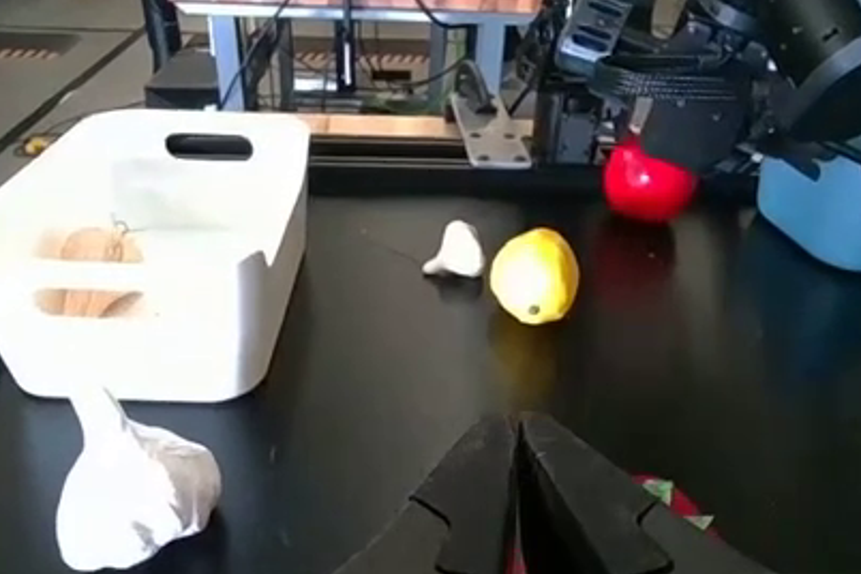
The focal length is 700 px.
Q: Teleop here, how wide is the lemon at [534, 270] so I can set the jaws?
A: 53mm
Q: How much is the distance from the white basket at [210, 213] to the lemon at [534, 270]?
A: 230mm
